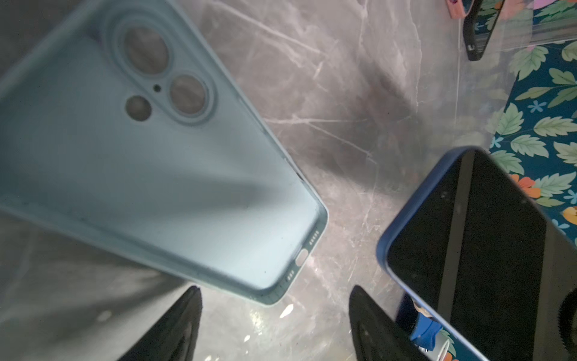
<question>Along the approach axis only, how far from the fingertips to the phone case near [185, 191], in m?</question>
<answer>It's 0.020 m.</answer>
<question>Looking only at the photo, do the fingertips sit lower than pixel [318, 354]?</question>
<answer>No.</answer>
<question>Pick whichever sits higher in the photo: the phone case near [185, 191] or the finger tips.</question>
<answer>In the photo, the phone case near [185, 191] appears higher than the finger tips.</answer>
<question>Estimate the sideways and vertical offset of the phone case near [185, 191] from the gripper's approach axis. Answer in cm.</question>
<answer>Move 4.1 cm left and 4.3 cm up.</answer>
